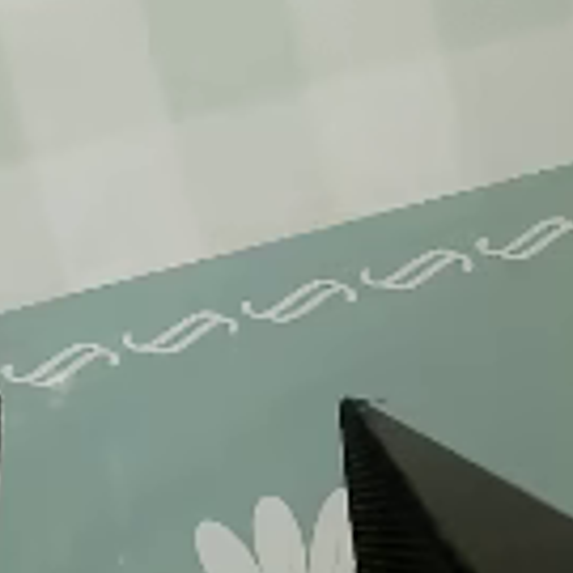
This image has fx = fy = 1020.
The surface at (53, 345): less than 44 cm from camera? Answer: yes
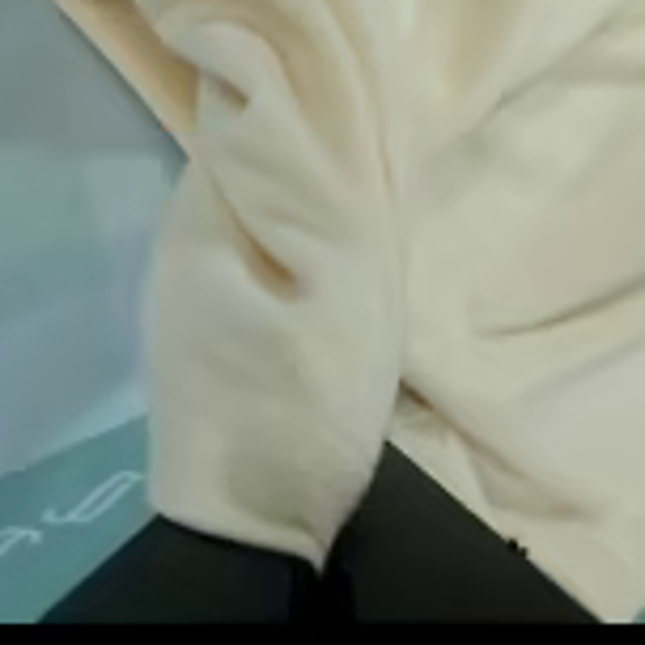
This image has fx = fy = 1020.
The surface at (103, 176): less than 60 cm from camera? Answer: yes
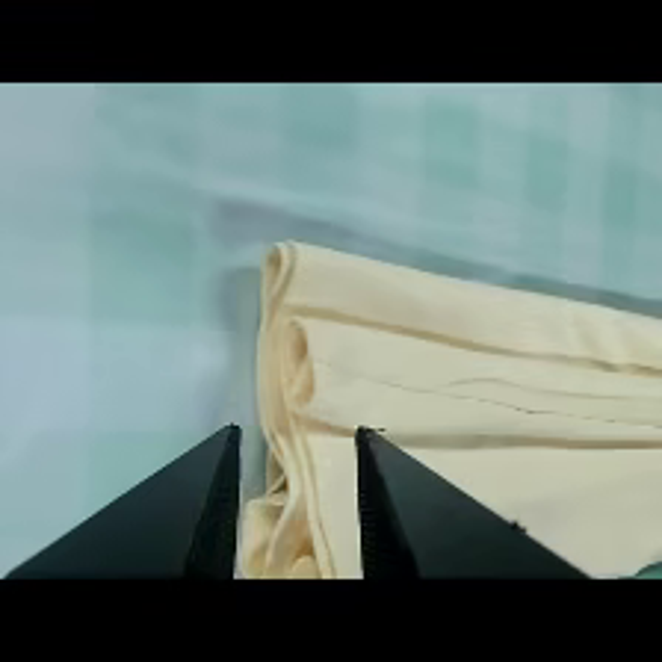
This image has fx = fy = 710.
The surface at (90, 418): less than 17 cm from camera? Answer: no
